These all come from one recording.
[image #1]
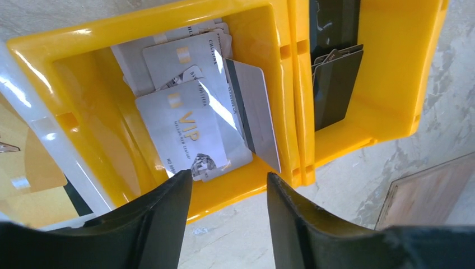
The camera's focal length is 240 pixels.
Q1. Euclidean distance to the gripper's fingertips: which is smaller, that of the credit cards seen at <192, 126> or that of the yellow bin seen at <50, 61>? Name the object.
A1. The credit cards

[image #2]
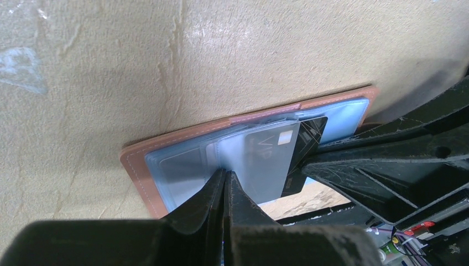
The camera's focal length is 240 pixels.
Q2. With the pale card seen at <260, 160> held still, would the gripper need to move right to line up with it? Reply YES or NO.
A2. YES

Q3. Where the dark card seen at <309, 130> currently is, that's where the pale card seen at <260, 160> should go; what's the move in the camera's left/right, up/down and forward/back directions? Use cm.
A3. 3.1 centimetres right / 2.0 centimetres up / 0.3 centimetres back

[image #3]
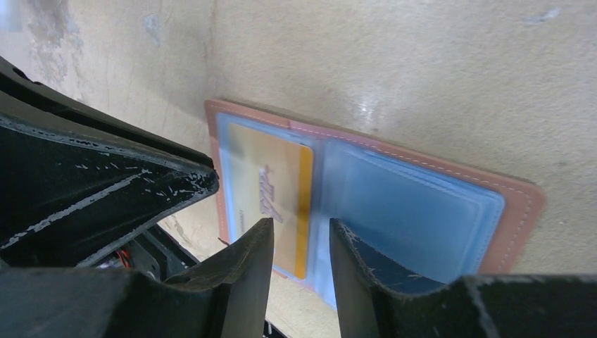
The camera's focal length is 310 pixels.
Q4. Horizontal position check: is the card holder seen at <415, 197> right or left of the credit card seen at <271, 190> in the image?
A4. Right

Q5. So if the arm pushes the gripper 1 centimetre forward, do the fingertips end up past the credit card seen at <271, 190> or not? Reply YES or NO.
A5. NO

